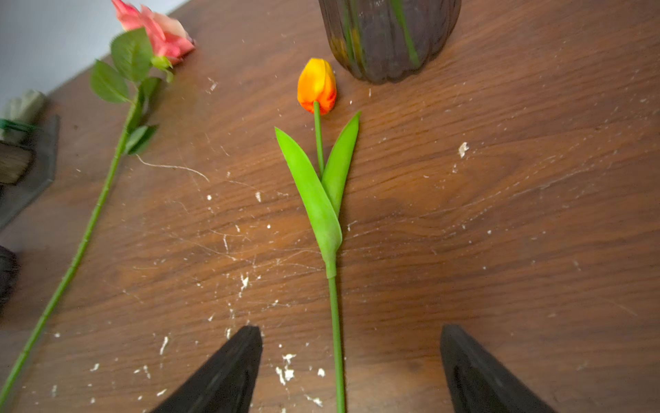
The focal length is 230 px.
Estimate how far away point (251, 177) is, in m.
0.22
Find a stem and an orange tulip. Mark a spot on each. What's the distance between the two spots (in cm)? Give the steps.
Stem: pixel (317, 106), depth ≈ 19.7 cm
Orange tulip: pixel (317, 85), depth ≈ 19.6 cm
Difference in the image plane ≈ 1.6 cm
Depth difference = 19.7 - 19.6 = 0.1 cm
Straight-line distance = √(difference in the image plane² + depth difference²) = √(1.6² + 0.1²) = 1.6 cm
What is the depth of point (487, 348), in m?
0.13
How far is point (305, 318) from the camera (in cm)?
16.5
